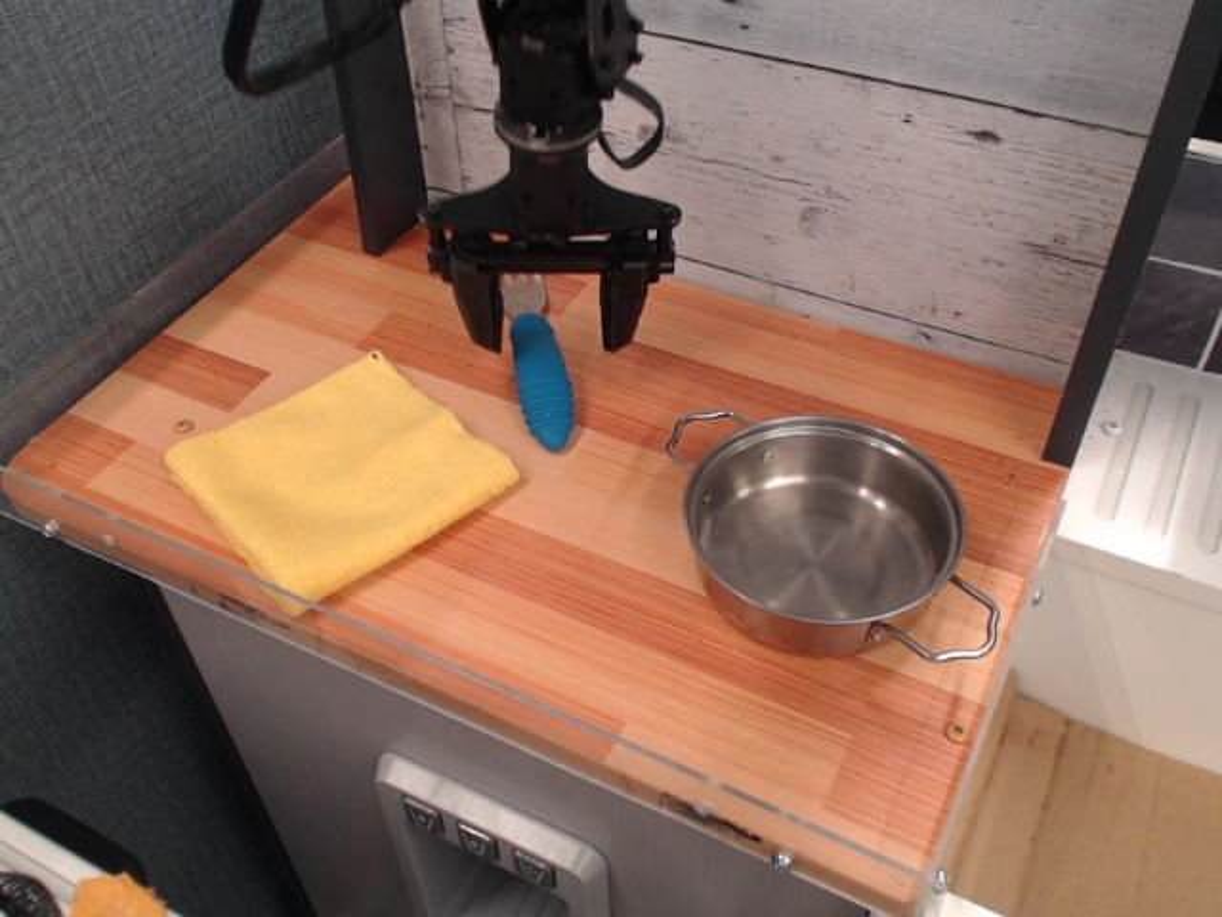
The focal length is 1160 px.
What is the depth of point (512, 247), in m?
0.473
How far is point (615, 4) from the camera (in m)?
0.391
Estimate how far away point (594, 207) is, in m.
0.462
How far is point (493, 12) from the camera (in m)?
0.400
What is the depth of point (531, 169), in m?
0.430
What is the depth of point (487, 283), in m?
0.468
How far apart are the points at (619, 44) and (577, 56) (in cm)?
2.1
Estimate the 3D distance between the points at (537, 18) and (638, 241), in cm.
9.8
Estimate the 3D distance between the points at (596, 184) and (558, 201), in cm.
3.5
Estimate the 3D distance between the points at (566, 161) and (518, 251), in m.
0.054
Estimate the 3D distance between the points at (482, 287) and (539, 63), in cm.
10.2
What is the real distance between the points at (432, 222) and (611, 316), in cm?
8.4
